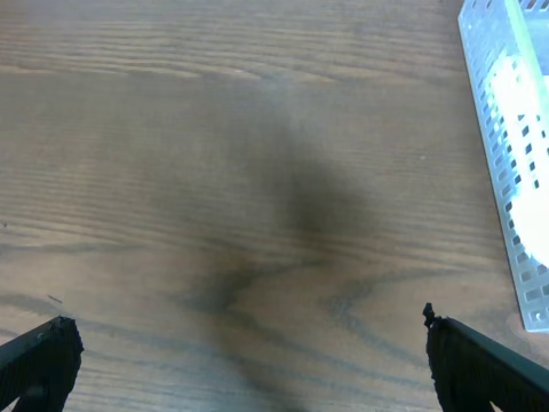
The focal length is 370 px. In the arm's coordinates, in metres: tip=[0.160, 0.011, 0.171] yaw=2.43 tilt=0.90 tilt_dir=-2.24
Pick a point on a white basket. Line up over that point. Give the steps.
White basket: pixel (504, 206)
Going straight down, the gripper lands at: (262, 365)
Gap right in the image ≈ 0.191 m
Gap up in the image ≈ 0.114 m
Image right, in the arm's axes = (cos(yaw), sin(yaw)) = (cos(2.43), sin(2.43)) = (-0.757, 0.653)
Image up, in the arm's axes = (-sin(yaw), cos(yaw)) = (-0.653, -0.757)
Move = gap right × image right + gap up × image up = 0.191 × (-0.757, 0.653) + 0.114 × (-0.653, -0.757) = (-0.219, 0.038) m
Goal = tip + move = (0.160, 0.011) + (-0.219, 0.038) = (-0.059, 0.049) m
Length of the move = √((-0.219)² + 0.038²) = 0.222 m
Already lined up (within 0.02 m)? 0.222 ≥ 0.02, so no
